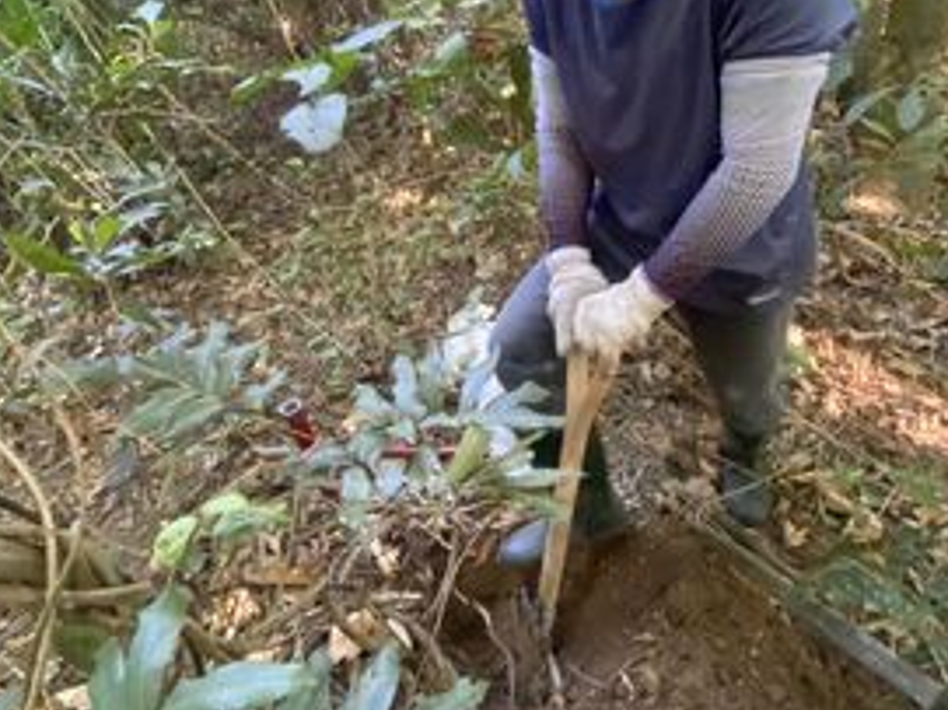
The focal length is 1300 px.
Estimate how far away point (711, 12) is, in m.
1.264
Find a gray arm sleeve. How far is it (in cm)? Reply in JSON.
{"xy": [743, 166], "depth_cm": 129.0}
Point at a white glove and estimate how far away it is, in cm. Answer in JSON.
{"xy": [568, 292], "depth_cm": 144.8}
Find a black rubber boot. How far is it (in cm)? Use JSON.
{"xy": [585, 519], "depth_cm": 162.6}
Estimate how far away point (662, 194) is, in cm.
143.8
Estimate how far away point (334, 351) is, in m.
2.036
